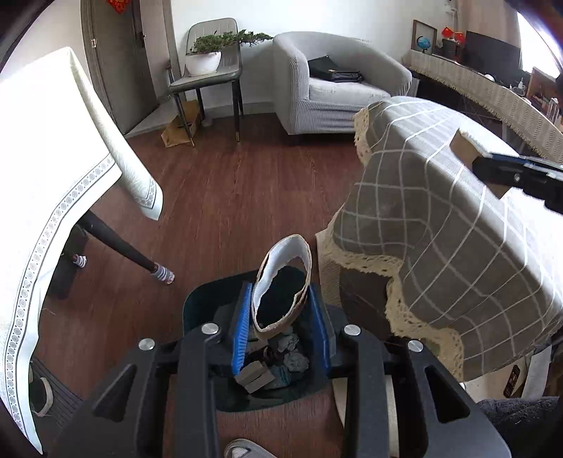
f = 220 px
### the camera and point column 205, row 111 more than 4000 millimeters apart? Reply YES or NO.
NO

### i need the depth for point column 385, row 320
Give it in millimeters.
About 431 millimeters

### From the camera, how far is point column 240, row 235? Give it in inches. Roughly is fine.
About 30 inches

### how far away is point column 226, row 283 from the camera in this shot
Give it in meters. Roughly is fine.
About 0.36 meters

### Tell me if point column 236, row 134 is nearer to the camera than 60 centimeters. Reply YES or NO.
NO

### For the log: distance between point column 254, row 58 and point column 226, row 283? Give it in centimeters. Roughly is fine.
About 148 centimeters

